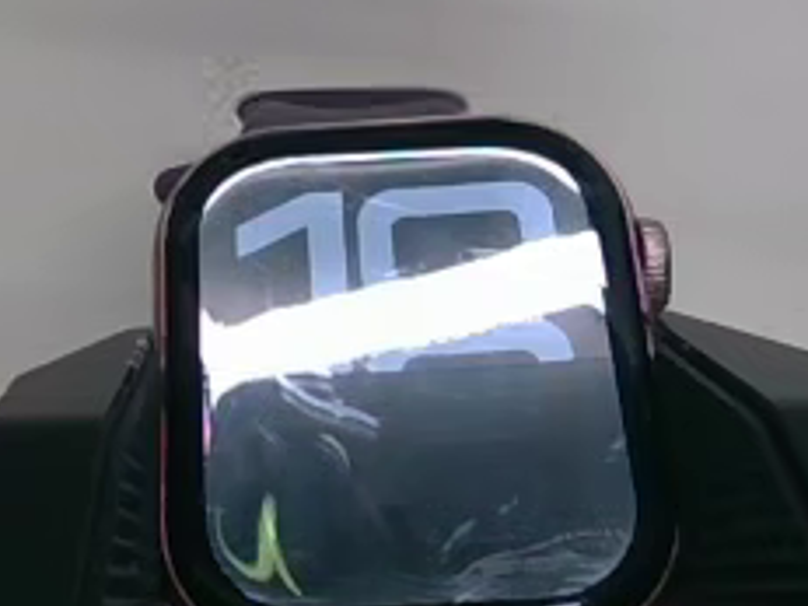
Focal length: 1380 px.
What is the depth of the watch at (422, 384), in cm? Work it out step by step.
Physical size ≈ 3.2 cm
Endpoints: (167, 389), (649, 381)
Apparent size = √((649 − 167)² + (389 − 381)²) = 482 px
Distance = focal length × physical size ÷ apparent size = 1380 × 3.2 ÷ 482 = 9.2 cm
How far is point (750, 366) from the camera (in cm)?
8.8
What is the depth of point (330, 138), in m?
0.10
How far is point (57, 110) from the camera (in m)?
0.19
